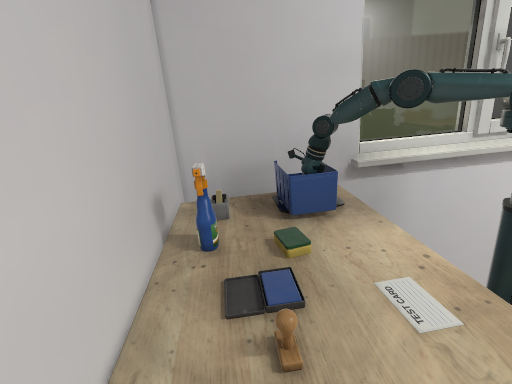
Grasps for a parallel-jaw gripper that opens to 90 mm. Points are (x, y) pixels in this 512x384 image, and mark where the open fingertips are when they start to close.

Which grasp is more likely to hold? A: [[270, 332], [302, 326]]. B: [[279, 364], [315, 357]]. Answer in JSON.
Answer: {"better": "A", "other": "misses"}

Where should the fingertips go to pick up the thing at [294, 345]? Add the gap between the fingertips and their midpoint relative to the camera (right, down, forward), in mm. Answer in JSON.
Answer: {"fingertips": [[268, 332], [304, 327]], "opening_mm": 52, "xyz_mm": [44, 196, 394]}

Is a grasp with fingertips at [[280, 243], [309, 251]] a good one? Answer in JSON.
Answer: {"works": false, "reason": "too_narrow"}

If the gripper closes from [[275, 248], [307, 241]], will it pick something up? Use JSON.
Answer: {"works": true}

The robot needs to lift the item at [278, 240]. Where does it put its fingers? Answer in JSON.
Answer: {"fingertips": [[279, 252], [314, 250]]}

